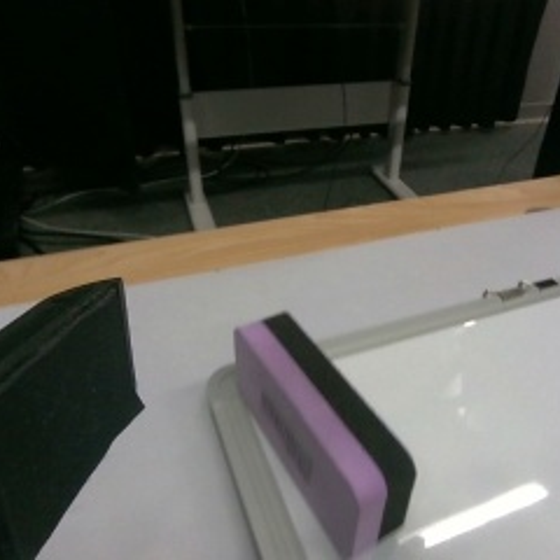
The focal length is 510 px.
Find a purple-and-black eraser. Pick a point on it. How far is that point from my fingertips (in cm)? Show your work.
Where the fingertips would meet: at (374, 314), depth ≈ 11.4 cm
Purple-and-black eraser: at (346, 460), depth ≈ 18.5 cm
Ahead = object depth - fingertip depth = 18.5 - 11.4 = 7.1 cm
Right of the fingertips ≈ -0.4 cm
Down from the fingertips ≈ 5.9 cm
Total distance = √(ahead² + right² + down²) = √(7.1² + (-0.4)² + 5.9²) = 9.2 cm
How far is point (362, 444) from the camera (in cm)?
19.1
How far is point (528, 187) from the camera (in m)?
0.587
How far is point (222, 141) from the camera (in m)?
2.143
